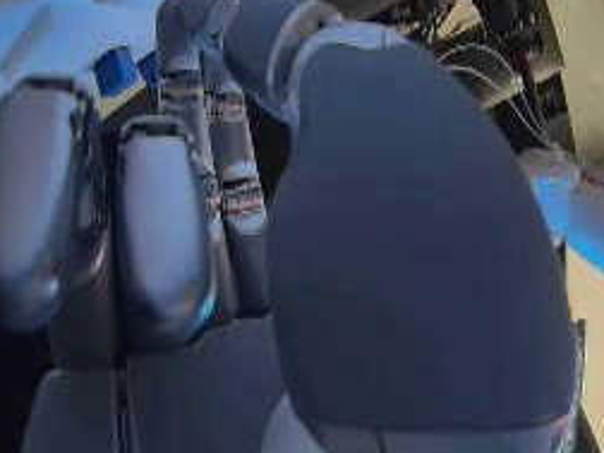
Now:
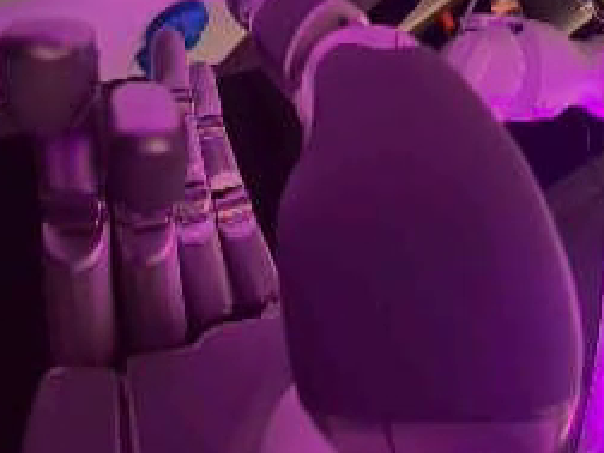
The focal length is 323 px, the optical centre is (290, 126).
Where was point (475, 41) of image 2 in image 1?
hidden
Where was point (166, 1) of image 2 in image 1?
out of view
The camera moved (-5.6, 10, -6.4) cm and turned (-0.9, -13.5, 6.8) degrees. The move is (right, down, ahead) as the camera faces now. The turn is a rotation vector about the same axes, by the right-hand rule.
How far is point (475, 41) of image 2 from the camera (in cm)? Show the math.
In image 1: hidden, so can't triangulate
Estimated depth ≈ 31.7 cm
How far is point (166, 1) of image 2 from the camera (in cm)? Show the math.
In image 1: out of view, so can't triangulate
Estimated depth ≈ 24.6 cm
